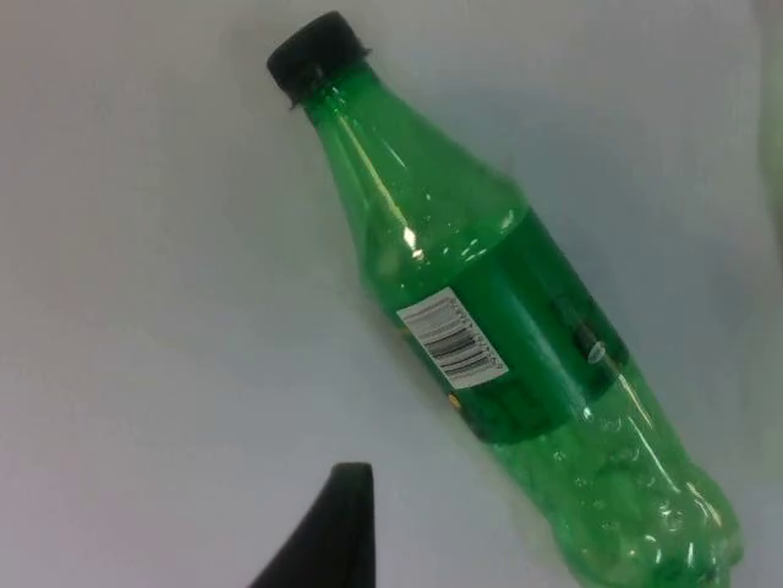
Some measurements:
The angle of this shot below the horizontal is 71°.
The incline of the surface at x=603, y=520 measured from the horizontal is 29°.
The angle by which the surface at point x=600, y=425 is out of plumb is 79°.
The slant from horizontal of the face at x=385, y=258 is 64°.
